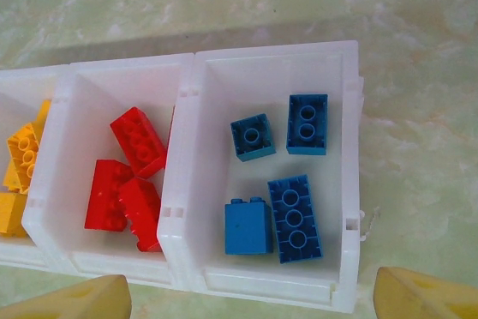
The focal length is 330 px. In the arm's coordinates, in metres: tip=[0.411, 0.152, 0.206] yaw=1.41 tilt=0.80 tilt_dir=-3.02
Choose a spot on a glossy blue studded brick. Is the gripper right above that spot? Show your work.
Glossy blue studded brick: pixel (248, 234)
Going straight down, the gripper lands at: (310, 275)
Error right in the picture ≈ -0.045 m
Error up in the picture ≈ 0.030 m
Picture right, in the arm's axes = (cos(yaw), sin(yaw)) = (cos(1.41), sin(1.41)) = (0.160, 0.987)
Picture up, in the arm's axes = (-sin(yaw), cos(yaw)) = (-0.987, 0.160)
Move = error right * picture right + error up * picture up = -0.045 * (0.160, 0.987) + 0.030 * (-0.987, 0.160) = (-0.037, -0.040) m
New position = tip + move = (0.411, 0.152) + (-0.037, -0.040) = (0.374, 0.112) m
Distance to move = sqrt((-0.037)^2 + (-0.040)^2) = 0.054 m
Lined up (within 0.02 m)? 0.054 >= 0.02, so no
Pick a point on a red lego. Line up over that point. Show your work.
Red lego: pixel (138, 140)
Going straight down, the gripper lands at: (310, 275)
Error right in the picture ≈ -0.156 m
Error up in the picture ≈ 0.124 m
Picture right, in the arm's axes = (cos(yaw), sin(yaw)) = (cos(1.41), sin(1.41)) = (0.160, 0.987)
Picture up, in the arm's axes = (-sin(yaw), cos(yaw)) = (-0.987, 0.160)
Move = error right * picture right + error up * picture up = -0.156 * (0.160, 0.987) + 0.124 * (-0.987, 0.160) = (-0.147, -0.134) m
New position = tip + move = (0.411, 0.152) + (-0.147, -0.134) = (0.264, 0.018) m
Distance to move = sqrt((-0.147)^2 + (-0.134)^2) = 0.199 m
Lined up already (within 0.02 m)? 0.199 >= 0.02, so no
